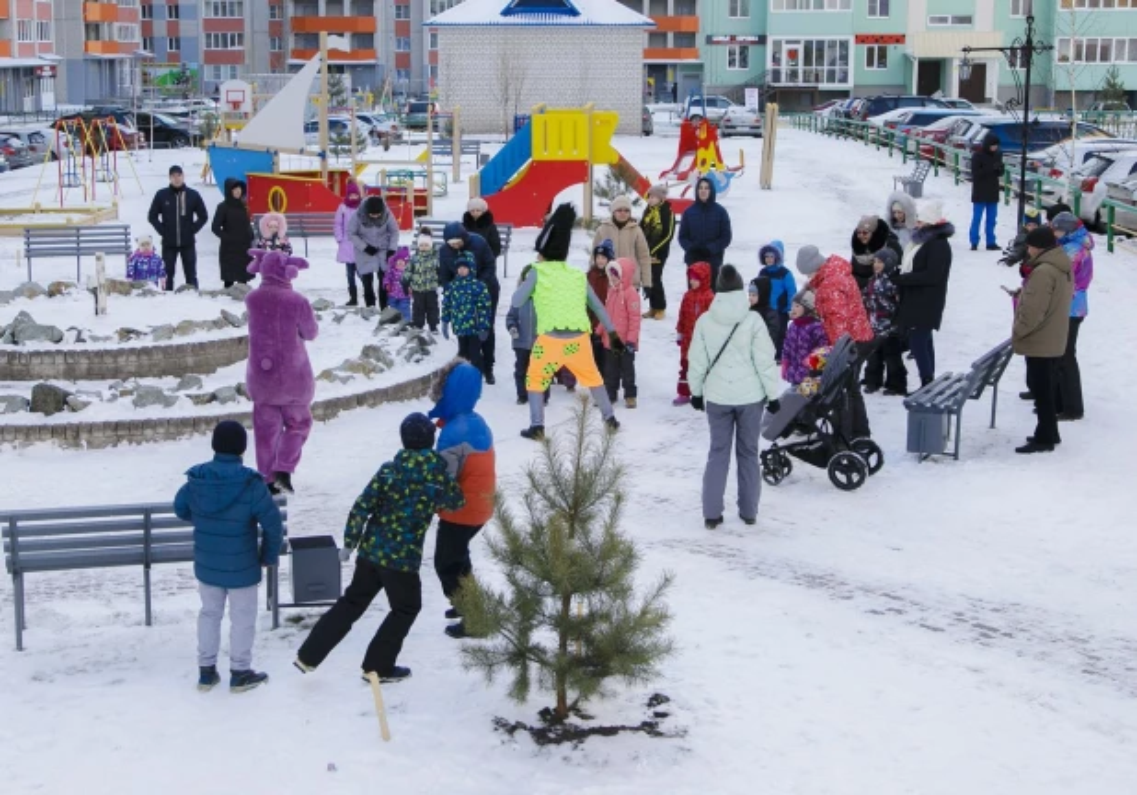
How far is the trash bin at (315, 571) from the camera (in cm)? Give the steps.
Opposite edges: (315, 535), (315, 605)
Physical size ≈ 32.8 cm
Size in pixels = 605 − 535 = 70 px
Focal length ≈ 1730 px
Depth = focal length × physical size ÷ size in pixels = 1730 × 32.8 ÷ 70 = 810.6 cm
